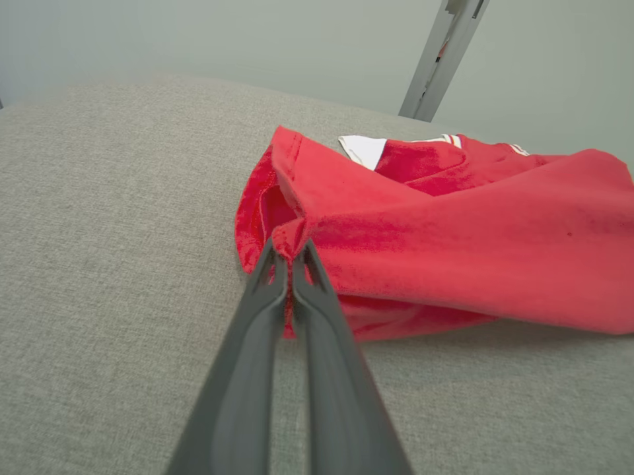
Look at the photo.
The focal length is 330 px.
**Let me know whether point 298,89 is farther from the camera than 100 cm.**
No

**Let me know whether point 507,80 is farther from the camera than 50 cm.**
Yes

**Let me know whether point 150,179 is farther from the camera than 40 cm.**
No

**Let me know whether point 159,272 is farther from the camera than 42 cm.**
No

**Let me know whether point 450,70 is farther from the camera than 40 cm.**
Yes

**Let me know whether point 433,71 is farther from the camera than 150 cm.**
No

